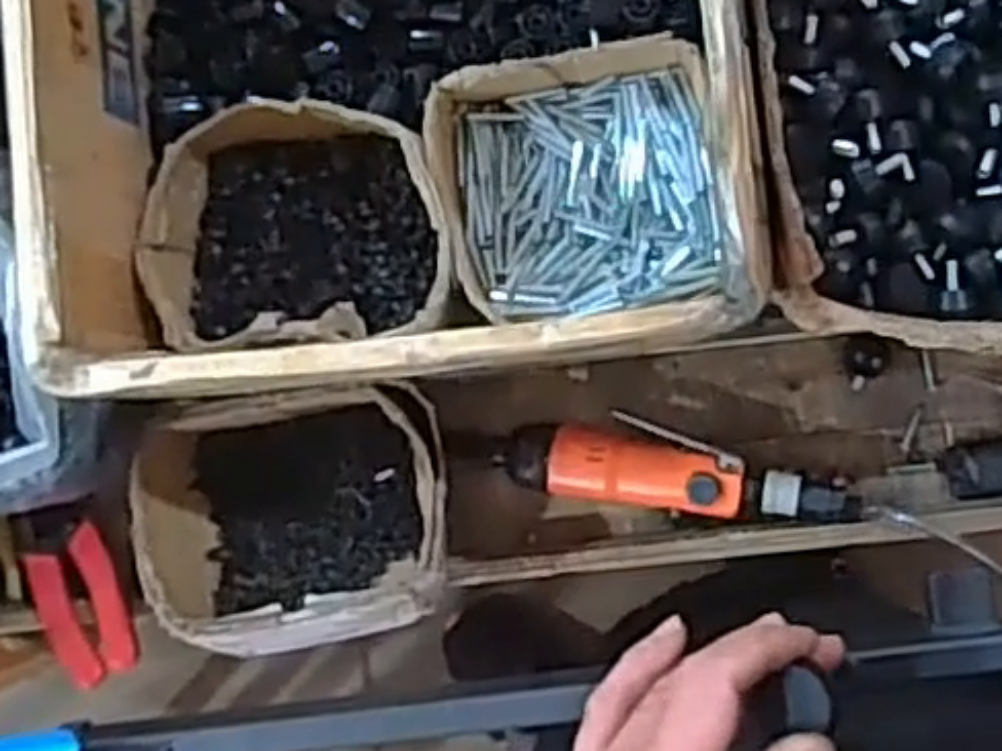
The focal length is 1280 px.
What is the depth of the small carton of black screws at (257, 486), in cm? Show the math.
Edges: (129, 522), (444, 522)
Actual span ~ 18.2 cm
Span in pixels = 444 - 129 = 315 px
Distance from the camera = focal length * actual span / span in pixels = 1280 * 18.2 / 315 = 74.0 cm
